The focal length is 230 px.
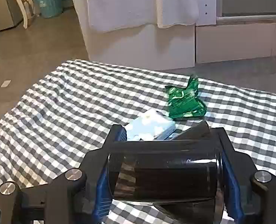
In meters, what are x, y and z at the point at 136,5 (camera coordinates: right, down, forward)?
(-0.014, -0.514, 1.033)

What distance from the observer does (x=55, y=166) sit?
12.85 inches

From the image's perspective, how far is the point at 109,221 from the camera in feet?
0.857

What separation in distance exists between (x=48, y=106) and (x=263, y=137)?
0.379 m

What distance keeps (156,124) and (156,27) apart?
92.3 cm

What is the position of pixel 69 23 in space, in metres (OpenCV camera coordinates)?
(-0.735, -0.889, 2.202)

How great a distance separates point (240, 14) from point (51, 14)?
85.60 inches

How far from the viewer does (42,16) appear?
2506 mm

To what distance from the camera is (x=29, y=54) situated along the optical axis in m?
1.831

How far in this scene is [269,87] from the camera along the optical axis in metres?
1.092

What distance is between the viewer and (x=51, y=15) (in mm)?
2441

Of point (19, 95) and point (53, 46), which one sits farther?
point (53, 46)

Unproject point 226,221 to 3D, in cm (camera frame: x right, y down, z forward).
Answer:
(9.6, 13.3, 23.4)

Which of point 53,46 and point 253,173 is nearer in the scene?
point 253,173

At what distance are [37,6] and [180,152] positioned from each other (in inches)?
116.19

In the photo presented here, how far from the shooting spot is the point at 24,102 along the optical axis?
440mm

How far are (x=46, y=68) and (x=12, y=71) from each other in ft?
1.189

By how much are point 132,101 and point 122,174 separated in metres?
0.321

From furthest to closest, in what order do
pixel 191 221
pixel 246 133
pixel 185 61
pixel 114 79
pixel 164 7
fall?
1. pixel 185 61
2. pixel 164 7
3. pixel 114 79
4. pixel 246 133
5. pixel 191 221

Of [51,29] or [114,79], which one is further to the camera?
[51,29]

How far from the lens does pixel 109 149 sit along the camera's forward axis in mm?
102

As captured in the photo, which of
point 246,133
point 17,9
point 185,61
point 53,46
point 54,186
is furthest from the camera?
point 17,9

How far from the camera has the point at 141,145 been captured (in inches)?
3.91
